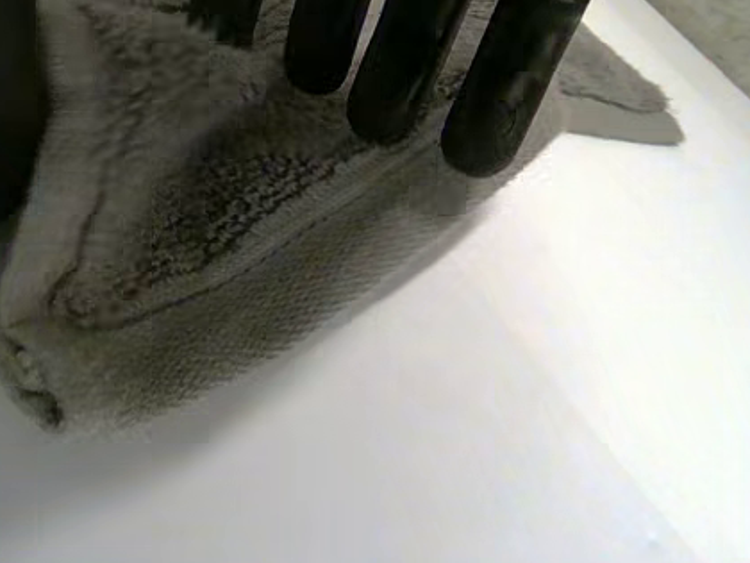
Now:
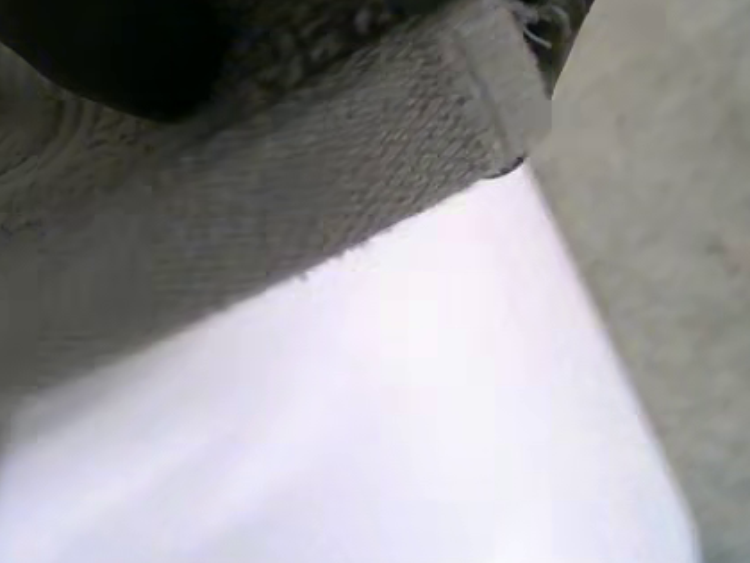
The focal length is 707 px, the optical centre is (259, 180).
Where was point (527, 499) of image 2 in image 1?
out of view
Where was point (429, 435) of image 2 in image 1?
out of view
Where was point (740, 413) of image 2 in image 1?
out of view
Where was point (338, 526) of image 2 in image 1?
out of view
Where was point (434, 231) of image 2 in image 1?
out of view
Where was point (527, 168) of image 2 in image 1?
out of view
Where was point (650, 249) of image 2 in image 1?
out of view
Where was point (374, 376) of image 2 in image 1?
out of view
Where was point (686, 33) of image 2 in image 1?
out of view
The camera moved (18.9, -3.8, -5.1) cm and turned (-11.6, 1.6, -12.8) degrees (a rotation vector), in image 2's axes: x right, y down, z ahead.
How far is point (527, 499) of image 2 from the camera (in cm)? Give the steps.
Match in image 1: out of view, so can't triangulate
Depth by eye ~ 44.3 cm
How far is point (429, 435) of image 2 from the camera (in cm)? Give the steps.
Match in image 1: out of view, so can't triangulate
Depth by eye ~ 40.0 cm
